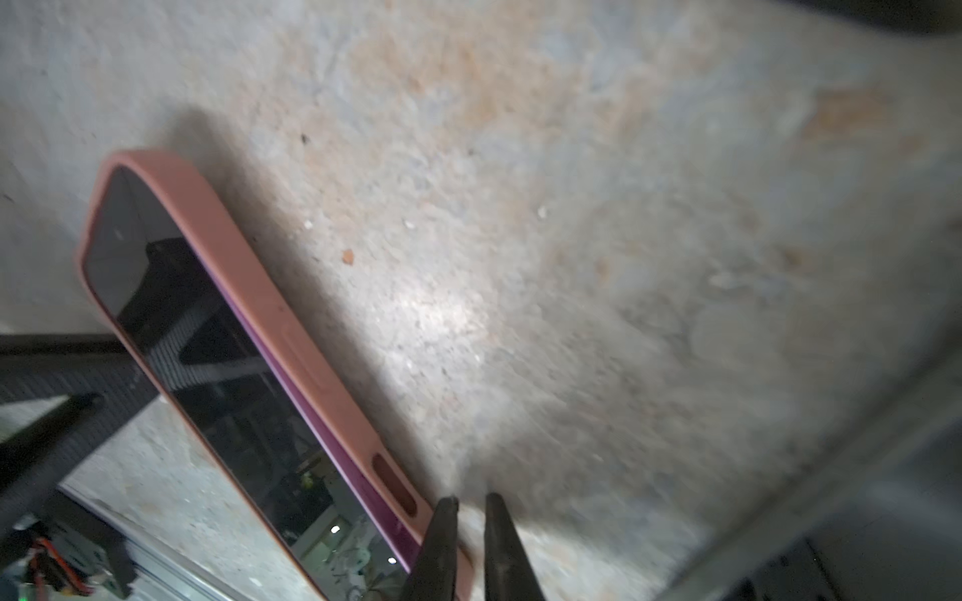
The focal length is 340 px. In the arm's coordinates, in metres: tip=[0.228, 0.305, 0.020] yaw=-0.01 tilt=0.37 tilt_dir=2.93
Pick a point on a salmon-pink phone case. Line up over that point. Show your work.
Salmon-pink phone case: at (396, 506)
Where the gripper would land: (467, 498)
Offset right in the picture ~ -0.015 m
Offset up in the picture ~ 0.005 m (as if seen from straight overhead; perspective puts the point's pixel below the landing spot)
Picture right, in the arm's axes = (cos(yaw), sin(yaw)) = (cos(-0.01), sin(-0.01)) = (1.000, -0.010)
Picture up, in the arm's axes = (-sin(yaw), cos(yaw)) = (0.010, 1.000)
Move = offset right * picture right + offset up * picture up = -0.015 * (1.000, -0.010) + 0.005 * (0.010, 1.000) = (-0.015, 0.005) m
Goal = tip + move = (0.228, 0.305) + (-0.015, 0.005) = (0.213, 0.310) m
Distance to move = sqrt((-0.015)**2 + 0.005**2) = 0.016 m
Already lined up (within 0.02 m)? 0.016 < 0.02, so yes
